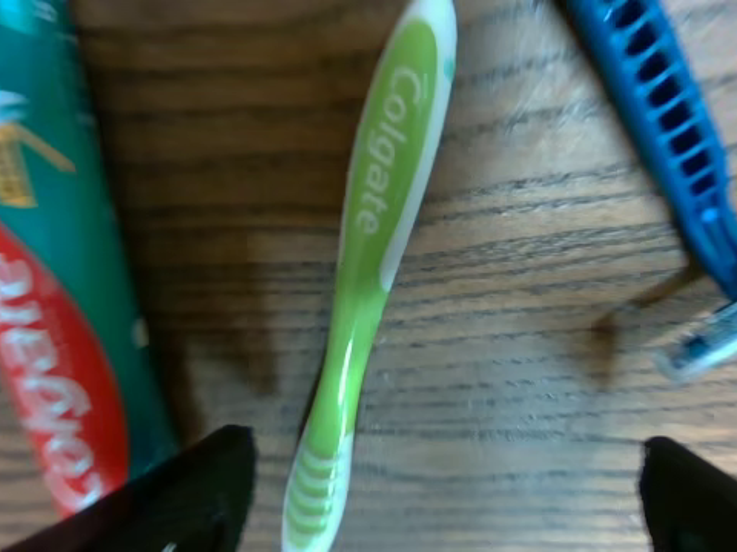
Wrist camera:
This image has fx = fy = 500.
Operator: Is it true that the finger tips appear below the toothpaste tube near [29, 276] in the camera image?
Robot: yes
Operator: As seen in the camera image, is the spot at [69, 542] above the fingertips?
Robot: no
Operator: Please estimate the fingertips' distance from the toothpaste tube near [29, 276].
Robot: 7.5 centimeters
